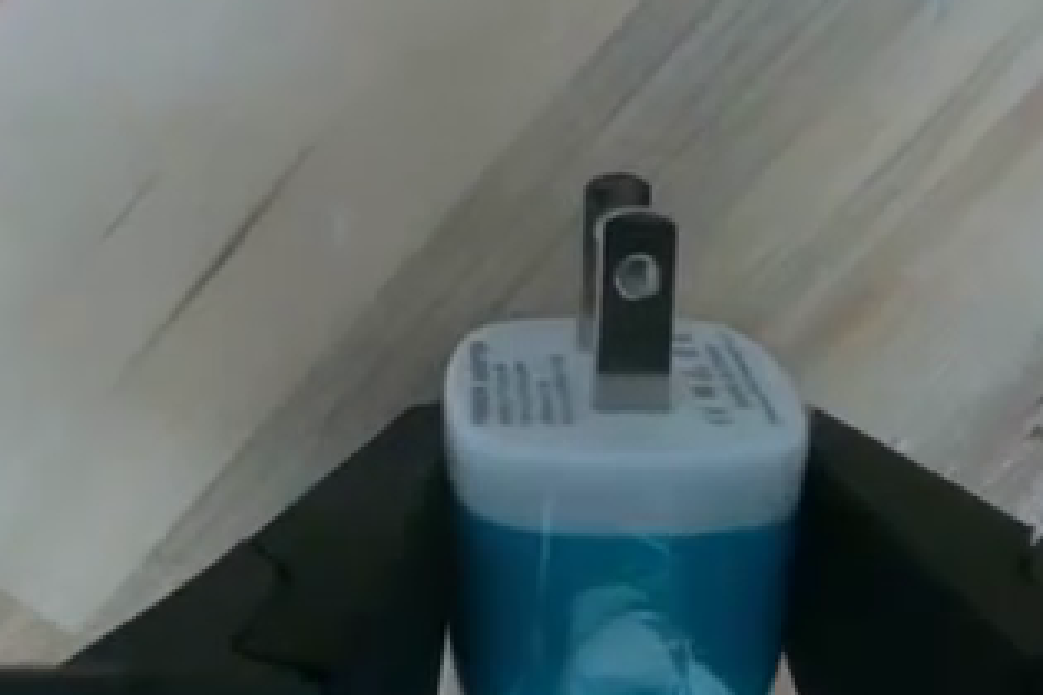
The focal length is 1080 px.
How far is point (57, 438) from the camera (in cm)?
10.8
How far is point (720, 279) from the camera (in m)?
0.109
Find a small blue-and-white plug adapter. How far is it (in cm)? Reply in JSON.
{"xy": [624, 415], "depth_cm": 8.7}
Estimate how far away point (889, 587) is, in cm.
7.5
